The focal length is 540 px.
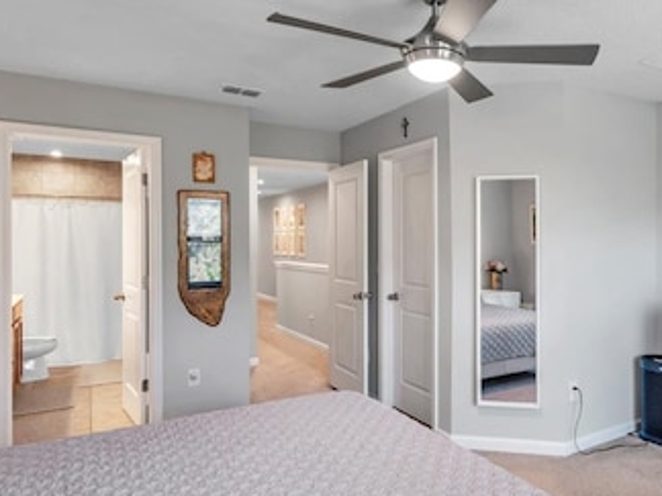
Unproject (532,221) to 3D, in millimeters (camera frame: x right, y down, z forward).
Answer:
(1372, -180, 3407)

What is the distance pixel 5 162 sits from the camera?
3845 mm

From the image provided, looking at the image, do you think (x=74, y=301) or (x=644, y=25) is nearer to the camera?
(x=644, y=25)

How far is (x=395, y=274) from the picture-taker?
4422mm

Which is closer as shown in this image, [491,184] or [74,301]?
[491,184]

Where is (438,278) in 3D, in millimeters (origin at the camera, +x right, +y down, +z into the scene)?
(798, 219, 3770)

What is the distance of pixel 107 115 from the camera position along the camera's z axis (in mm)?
4032

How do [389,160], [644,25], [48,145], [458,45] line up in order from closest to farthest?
[458,45] → [644,25] → [389,160] → [48,145]

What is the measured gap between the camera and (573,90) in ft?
10.9

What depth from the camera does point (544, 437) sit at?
3.41 m

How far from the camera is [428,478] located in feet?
5.46

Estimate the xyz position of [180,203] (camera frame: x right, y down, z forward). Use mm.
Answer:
(-1016, -331, 4201)

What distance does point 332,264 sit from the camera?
535 centimetres

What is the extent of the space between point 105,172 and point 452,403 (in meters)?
5.03

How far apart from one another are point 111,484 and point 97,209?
17.9 ft

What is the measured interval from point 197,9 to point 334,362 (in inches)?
143

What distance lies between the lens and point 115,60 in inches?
135

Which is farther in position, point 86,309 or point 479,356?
point 86,309

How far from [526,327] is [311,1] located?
7.90 feet

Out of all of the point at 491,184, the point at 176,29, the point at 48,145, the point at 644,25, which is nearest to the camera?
the point at 644,25

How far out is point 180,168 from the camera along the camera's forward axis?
4226mm

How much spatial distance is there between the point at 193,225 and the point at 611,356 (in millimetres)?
3193

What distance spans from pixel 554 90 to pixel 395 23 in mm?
1430
